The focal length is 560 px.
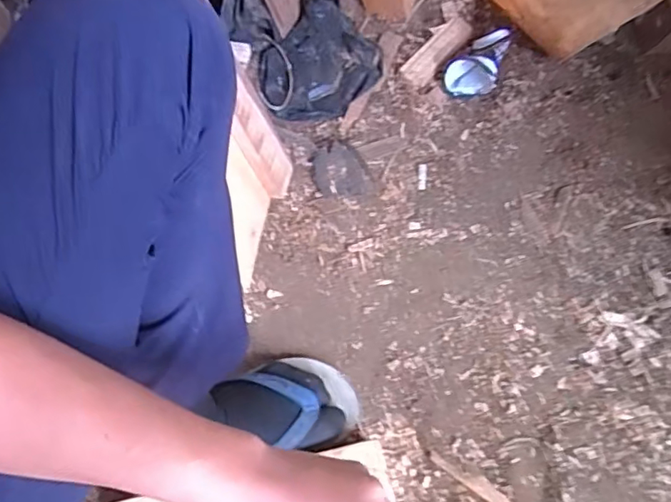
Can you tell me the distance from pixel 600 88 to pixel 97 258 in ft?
2.284

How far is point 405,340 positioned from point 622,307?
0.265 m

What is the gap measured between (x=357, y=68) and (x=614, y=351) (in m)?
0.466

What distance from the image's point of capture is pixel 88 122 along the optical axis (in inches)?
11.93

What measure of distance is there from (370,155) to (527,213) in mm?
208

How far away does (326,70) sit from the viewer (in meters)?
0.726

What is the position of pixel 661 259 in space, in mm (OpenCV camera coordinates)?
(398, 10, 680)

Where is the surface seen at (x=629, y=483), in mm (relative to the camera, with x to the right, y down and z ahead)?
(313, 248, 594)

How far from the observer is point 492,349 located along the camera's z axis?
641mm

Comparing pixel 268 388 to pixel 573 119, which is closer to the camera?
pixel 268 388

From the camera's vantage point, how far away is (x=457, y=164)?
71.4 cm

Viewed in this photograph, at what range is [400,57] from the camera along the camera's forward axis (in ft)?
2.473

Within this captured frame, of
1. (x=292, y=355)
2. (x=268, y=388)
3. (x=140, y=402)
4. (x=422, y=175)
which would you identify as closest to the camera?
(x=140, y=402)

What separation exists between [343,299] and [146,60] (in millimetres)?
403

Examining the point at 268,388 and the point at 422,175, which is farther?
the point at 422,175

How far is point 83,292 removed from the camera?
1.058 ft

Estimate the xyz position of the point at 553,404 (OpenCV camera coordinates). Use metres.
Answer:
(0.244, 0.172, 0.624)

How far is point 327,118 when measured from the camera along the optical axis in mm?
718

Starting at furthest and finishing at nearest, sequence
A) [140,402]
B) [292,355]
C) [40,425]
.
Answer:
1. [292,355]
2. [140,402]
3. [40,425]

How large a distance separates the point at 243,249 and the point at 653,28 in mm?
628

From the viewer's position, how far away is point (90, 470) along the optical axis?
29.5 cm

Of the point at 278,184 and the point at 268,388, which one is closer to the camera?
the point at 268,388

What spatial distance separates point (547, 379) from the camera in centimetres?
63.3
